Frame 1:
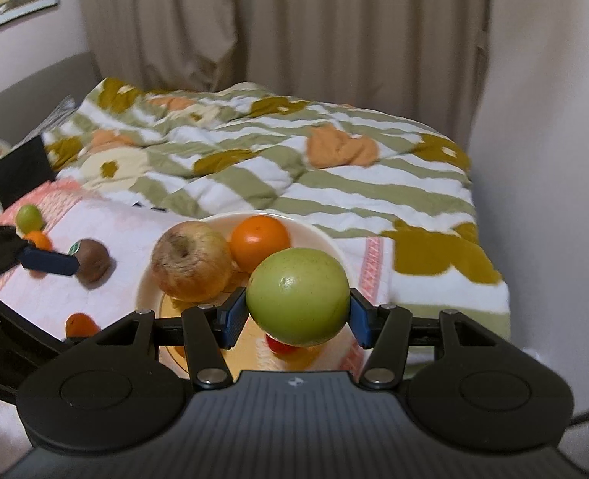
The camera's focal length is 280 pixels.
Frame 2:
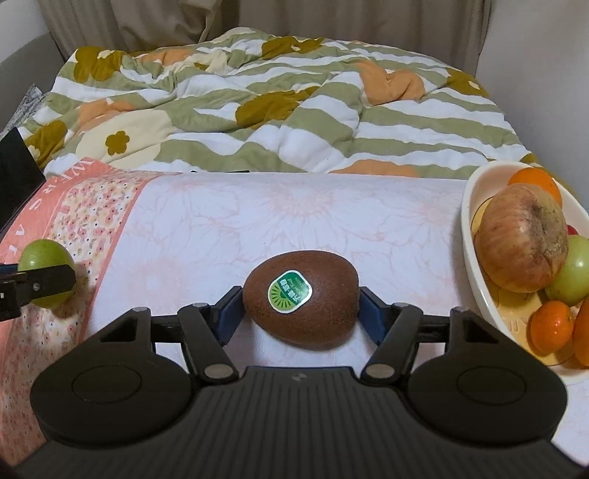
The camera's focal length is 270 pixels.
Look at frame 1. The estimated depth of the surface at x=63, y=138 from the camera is 86.4 centimetres.
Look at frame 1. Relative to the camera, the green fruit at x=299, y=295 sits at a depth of 11.6 centimetres.
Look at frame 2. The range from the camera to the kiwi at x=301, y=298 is 11.8 centimetres.
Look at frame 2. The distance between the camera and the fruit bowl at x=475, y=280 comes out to 13.3 centimetres.
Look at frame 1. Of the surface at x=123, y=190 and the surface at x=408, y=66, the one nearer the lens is the surface at x=123, y=190.
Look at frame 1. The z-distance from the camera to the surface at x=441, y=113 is 110.8 centimetres.
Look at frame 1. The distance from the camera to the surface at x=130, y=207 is 37.8 centimetres.
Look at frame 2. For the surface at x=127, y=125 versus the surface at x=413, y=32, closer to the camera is the surface at x=127, y=125.
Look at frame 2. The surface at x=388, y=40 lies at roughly 100.2 centimetres from the camera.
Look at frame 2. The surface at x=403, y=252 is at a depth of 18.1 centimetres.
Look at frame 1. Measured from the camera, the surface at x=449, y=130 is 114.1 centimetres away.
